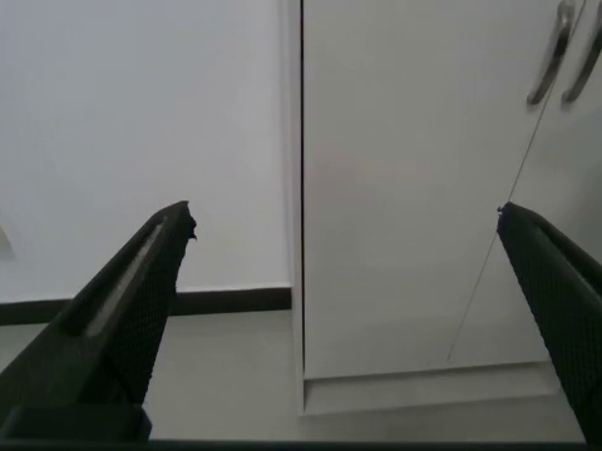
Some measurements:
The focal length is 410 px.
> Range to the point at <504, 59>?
32.8 cm
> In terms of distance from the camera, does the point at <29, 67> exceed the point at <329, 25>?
yes
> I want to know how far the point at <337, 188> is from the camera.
38.6 cm
